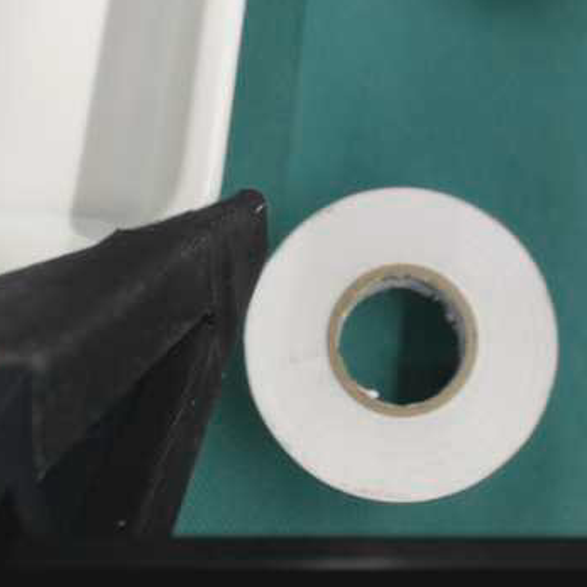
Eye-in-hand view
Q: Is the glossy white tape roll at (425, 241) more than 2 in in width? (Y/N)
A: Y
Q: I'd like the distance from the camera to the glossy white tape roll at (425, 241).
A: 266 mm
